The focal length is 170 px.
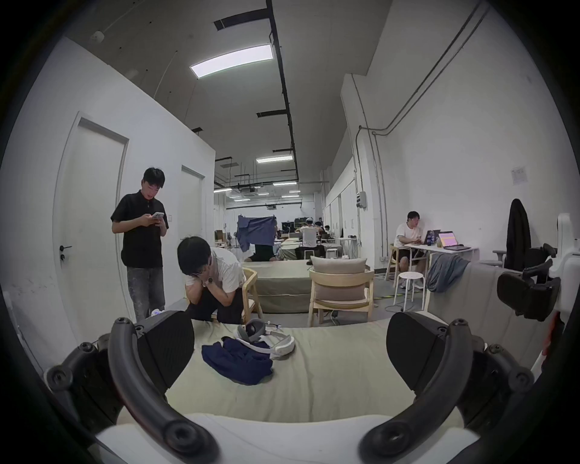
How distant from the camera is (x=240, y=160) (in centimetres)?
845.5

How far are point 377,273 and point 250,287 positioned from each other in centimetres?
305.1

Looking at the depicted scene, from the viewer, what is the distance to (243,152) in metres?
8.016

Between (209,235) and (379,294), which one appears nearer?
(379,294)

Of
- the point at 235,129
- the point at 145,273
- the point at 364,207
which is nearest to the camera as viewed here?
the point at 145,273

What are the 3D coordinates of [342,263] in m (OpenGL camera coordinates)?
(0.375, -0.221, -1.194)

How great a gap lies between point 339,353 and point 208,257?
2.856 feet

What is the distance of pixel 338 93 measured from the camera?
4.189 meters

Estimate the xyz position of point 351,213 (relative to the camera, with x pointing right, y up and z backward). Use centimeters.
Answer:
(185.3, 58.6, -500.1)

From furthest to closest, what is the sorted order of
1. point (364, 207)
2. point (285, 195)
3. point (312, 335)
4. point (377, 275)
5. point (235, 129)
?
point (285, 195)
point (235, 129)
point (364, 207)
point (377, 275)
point (312, 335)

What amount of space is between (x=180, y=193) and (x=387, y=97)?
4778 millimetres

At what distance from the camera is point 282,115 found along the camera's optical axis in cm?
540.6

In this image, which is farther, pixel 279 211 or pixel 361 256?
pixel 279 211

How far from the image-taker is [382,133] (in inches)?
127.76

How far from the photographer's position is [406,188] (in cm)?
290.0

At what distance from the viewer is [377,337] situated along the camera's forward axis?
2.339 feet

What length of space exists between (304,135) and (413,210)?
5884 millimetres

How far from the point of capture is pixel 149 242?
41.14 inches

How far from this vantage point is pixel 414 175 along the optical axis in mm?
2537

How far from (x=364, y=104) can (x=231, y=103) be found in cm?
407.0

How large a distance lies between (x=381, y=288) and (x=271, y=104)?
19.804 feet

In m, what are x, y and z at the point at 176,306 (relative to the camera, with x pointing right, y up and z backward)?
(-1.708, -1.103, -2.063)

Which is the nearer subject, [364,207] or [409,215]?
[409,215]
